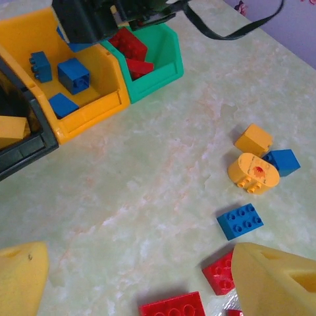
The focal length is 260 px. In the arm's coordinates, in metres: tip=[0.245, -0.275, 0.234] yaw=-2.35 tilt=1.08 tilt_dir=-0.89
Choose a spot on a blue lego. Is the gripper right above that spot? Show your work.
Blue lego: at (240, 221)
Spot straight below the gripper: (101, 290)
Error right in the image: about 0.170 m
Error up in the image: about 0.083 m
Image right, in the arm's axes = (cos(yaw), sin(yaw)) = (cos(-2.35), sin(-2.35)) = (-0.703, -0.711)
Image up, in the arm's axes = (-sin(yaw), cos(yaw)) = (0.711, -0.703)
Move = error right * image right + error up * image up = 0.170 * (-0.703, -0.711) + 0.083 * (0.711, -0.703) = (-0.060, -0.179) m
Goal = tip + move = (0.245, -0.275) + (-0.060, -0.179) = (0.185, -0.454) m
Length of the move = sqrt((-0.060)^2 + (-0.179)^2) = 0.189 m
Lined up (within 0.02 m)? 0.189 >= 0.02, so no
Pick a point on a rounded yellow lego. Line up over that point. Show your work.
Rounded yellow lego: at (253, 172)
Spot straight below the gripper: (101, 290)
Error right in the image: about 0.195 m
Error up in the image: about 0.148 m
Image right, in the arm's axes = (cos(yaw), sin(yaw)) = (cos(-2.35), sin(-2.35)) = (-0.703, -0.711)
Image up, in the arm's axes = (-sin(yaw), cos(yaw)) = (0.711, -0.703)
Move = error right * image right + error up * image up = 0.195 * (-0.703, -0.711) + 0.148 * (0.711, -0.703) = (-0.032, -0.243) m
Goal = tip + move = (0.245, -0.275) + (-0.032, -0.243) = (0.213, -0.518) m
Length of the move = sqrt((-0.032)^2 + (-0.243)^2) = 0.245 m
Lined up before the move (within 0.02 m)? 0.245 >= 0.02, so no
